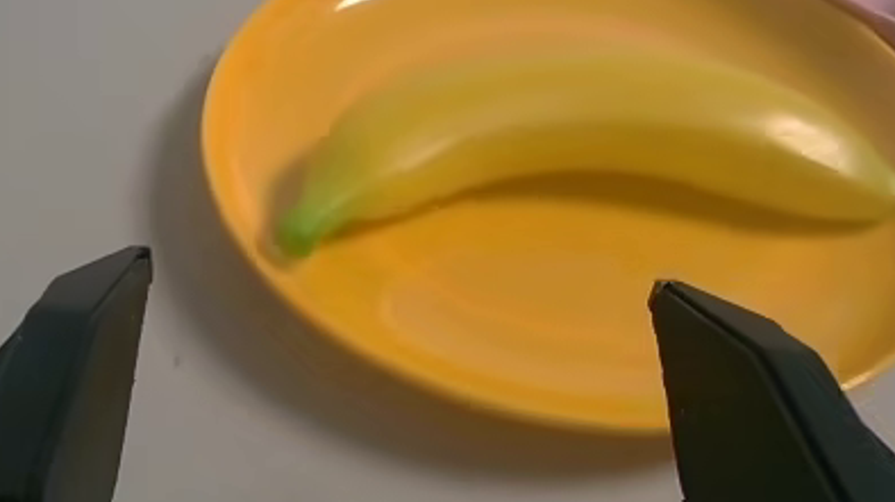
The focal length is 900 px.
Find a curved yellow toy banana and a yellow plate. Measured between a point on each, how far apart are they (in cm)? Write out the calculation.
Curved yellow toy banana: at (705, 126), depth ≈ 22.8 cm
Yellow plate: at (503, 300), depth ≈ 21.9 cm
Gap in the image plane ≈ 7.0 cm
Depth gap = 22.8 - 21.9 = 0.9 cm
Distance = √(gap in the image plane² + depth gap²) = √(7.0² + 0.9²) = 7.1 cm
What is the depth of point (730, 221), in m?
0.235
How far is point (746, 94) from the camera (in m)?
0.231
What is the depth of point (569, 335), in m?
0.212
